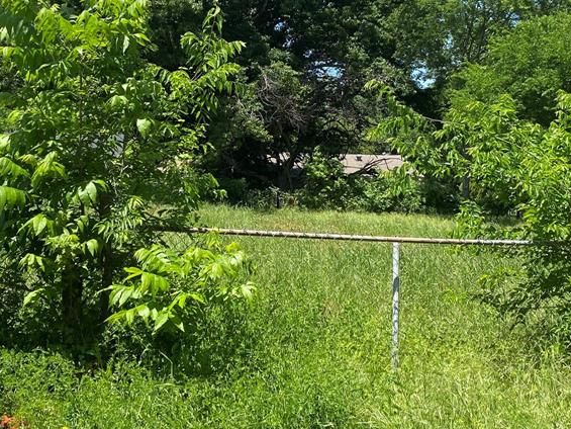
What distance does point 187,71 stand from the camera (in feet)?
16.4

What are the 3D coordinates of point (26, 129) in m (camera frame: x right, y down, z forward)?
(-1.68, -0.56, 4.24)

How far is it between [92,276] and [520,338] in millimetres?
3291

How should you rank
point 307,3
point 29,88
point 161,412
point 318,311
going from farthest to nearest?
point 307,3
point 318,311
point 29,88
point 161,412

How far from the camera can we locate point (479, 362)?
4927mm

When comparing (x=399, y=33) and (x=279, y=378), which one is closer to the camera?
(x=279, y=378)

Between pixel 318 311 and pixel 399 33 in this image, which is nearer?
pixel 318 311

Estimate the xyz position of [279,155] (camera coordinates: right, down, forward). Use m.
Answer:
(-0.23, -2.22, 24.37)

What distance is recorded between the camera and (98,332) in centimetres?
470

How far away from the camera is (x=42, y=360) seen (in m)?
4.06

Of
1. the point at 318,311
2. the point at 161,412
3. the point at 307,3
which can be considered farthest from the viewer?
the point at 307,3

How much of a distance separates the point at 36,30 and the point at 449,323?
13.3 feet

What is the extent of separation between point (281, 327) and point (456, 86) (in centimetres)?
2091

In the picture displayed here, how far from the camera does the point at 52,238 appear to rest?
4.12 m

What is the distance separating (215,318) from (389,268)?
15.3ft

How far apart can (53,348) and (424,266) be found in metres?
5.40

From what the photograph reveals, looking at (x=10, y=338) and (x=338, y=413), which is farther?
(x=10, y=338)

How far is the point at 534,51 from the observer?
65.3ft

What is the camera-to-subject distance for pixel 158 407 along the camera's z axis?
3.66 meters

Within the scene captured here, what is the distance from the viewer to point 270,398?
371cm

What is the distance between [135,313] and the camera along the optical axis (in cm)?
395

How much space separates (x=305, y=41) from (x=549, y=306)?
1994cm

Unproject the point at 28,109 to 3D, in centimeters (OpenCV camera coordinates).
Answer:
(-170, -69, 432)
